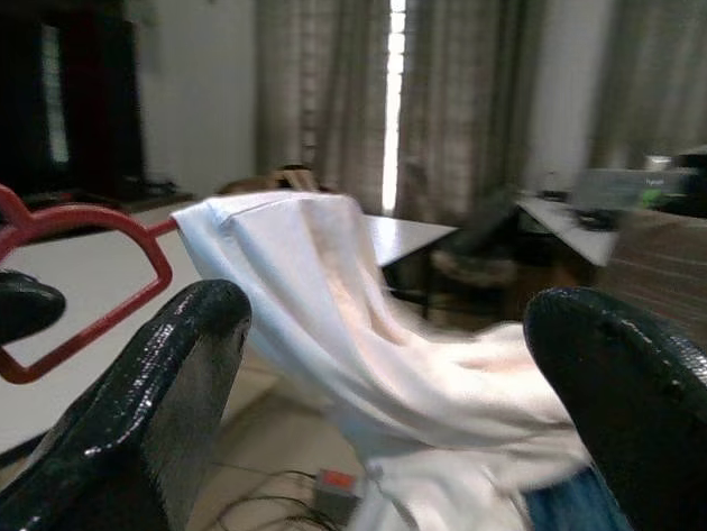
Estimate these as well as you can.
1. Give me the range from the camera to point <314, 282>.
0.290 m
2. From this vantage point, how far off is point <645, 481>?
0.073 m
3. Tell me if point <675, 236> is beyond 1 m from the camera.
nope
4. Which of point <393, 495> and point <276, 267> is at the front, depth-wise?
point <276, 267>
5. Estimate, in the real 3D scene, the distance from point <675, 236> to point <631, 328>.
0.816 m
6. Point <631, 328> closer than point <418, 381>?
yep
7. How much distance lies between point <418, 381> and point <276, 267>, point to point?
0.134 m
